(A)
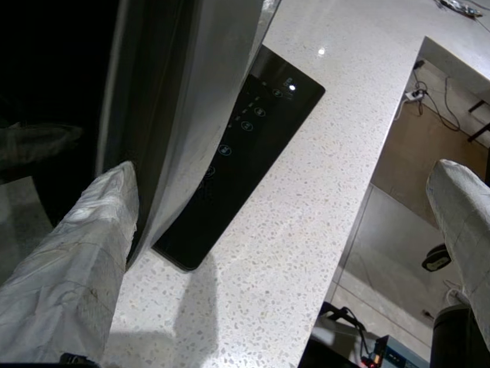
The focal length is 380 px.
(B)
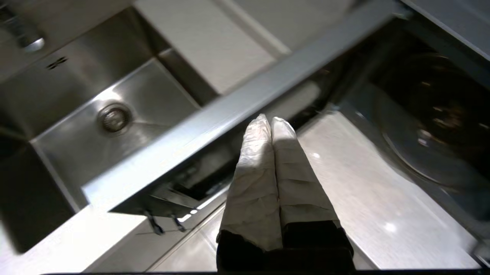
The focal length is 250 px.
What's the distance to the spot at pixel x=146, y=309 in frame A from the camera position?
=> approx. 25 centimeters
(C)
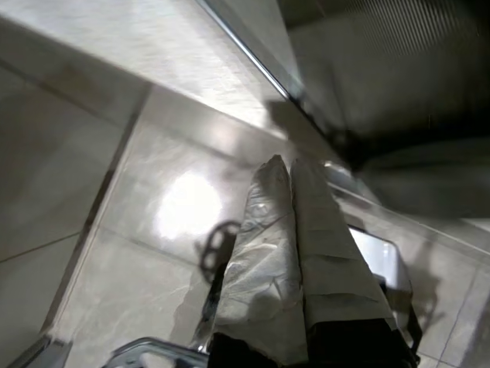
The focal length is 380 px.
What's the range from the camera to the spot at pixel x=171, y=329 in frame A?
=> approx. 25 centimeters
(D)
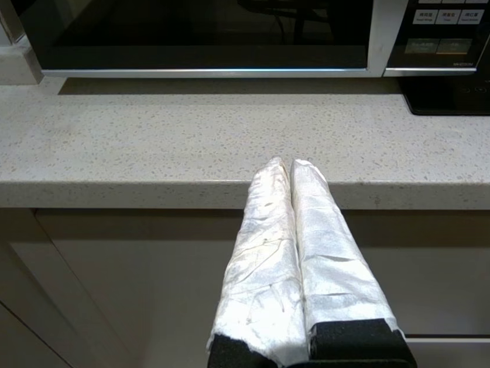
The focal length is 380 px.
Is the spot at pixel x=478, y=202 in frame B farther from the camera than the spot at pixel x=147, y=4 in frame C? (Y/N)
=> Y
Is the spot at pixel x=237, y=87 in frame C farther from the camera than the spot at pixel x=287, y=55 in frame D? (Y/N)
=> N
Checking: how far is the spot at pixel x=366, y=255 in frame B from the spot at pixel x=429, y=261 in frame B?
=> approx. 11 centimeters
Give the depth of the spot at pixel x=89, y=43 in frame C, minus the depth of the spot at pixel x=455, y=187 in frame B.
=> -11 centimeters
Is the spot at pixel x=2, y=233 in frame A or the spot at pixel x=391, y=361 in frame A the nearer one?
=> the spot at pixel x=2, y=233 in frame A
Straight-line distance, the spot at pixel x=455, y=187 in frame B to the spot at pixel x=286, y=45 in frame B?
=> approx. 44 centimeters
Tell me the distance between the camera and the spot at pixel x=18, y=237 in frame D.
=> approx. 46 centimeters
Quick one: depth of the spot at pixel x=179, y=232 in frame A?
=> approx. 28 centimeters
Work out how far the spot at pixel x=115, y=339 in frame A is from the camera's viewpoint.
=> approx. 23 centimeters
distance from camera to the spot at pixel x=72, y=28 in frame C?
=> approx. 36 centimeters
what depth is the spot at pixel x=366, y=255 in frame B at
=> approx. 46 centimeters
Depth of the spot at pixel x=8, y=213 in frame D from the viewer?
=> approx. 43 centimeters
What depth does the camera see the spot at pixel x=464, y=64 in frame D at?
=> approx. 42 centimeters
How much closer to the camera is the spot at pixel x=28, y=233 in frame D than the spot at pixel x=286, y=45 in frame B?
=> 10 centimeters
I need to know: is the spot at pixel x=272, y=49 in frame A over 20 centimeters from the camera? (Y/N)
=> Y
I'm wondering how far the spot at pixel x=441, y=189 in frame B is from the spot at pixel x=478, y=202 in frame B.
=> approx. 6 centimeters
